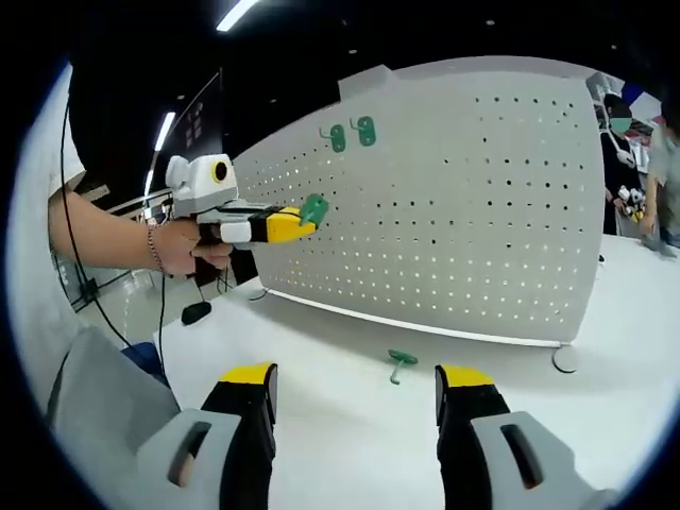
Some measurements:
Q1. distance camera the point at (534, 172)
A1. 18.0 centimetres

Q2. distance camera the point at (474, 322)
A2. 29.3 centimetres

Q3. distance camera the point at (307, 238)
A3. 42.5 centimetres

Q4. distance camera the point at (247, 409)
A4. 5.6 centimetres

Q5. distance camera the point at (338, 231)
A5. 37.6 centimetres

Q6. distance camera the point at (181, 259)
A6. 22.1 centimetres

